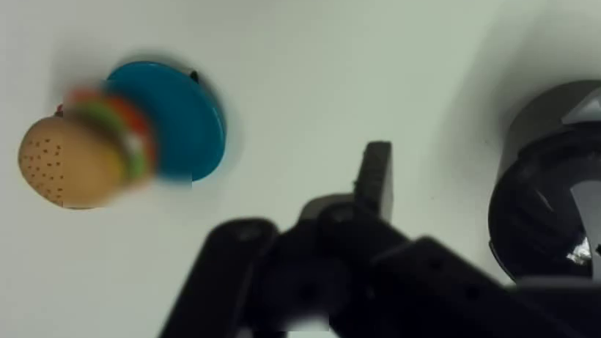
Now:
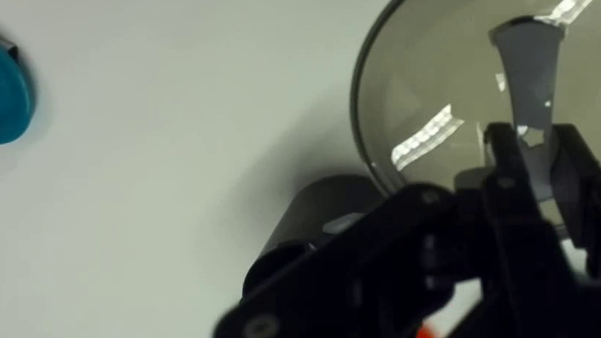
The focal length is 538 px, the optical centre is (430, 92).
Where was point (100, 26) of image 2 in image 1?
[262, 18]
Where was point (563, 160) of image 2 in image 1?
on the gripper
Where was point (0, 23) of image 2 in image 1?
[175, 54]
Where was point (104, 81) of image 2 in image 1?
[281, 77]
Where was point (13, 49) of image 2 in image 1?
[193, 73]
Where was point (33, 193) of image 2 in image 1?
hidden
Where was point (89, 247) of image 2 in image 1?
hidden
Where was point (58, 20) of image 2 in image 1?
[224, 28]
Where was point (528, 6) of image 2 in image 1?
out of view
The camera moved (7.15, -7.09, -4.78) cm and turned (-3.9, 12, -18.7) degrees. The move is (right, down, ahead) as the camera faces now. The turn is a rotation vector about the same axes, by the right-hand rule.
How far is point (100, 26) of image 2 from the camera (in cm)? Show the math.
Same point in image 1: (262, 18)
Lens distortion: small
Corrected for the turn = (262, 18) rotated by (3.9, -12, 18.7) degrees = (170, -103)
Disparity in y = -103 - 26 = -129 px
Pixels from centre = -103 - 92 = -195 px
Depth = (focal length × move down - pixels from centre × move ahead) / disparity = (538 × (-7.09) - (-195) × (-4.78)) / (-129) = (-3814.42 - 932.1) / (-129) = -4746.52 / (-129) = 36.8 cm
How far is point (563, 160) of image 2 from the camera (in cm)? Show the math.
Same point in image 1: it moves with the camera, so can't triangulate
Estimated depth ≈ 14.9 cm
